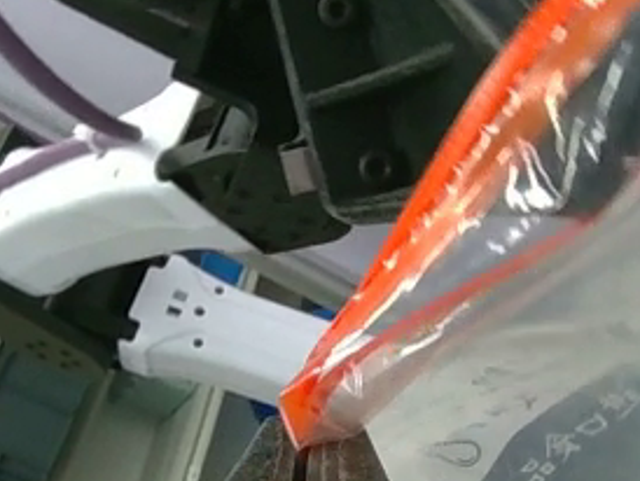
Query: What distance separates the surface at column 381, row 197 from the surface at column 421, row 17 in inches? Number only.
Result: 1.4
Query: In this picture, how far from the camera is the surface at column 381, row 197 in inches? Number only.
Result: 6.9
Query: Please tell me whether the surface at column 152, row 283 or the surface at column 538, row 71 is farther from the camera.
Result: surface at column 152, row 283
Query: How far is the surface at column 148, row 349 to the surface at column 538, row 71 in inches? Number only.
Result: 16.8
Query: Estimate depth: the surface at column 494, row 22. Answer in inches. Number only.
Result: 5.3
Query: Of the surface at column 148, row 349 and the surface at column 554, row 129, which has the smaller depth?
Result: surface at column 554, row 129
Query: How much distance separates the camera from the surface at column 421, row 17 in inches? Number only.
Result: 6.2
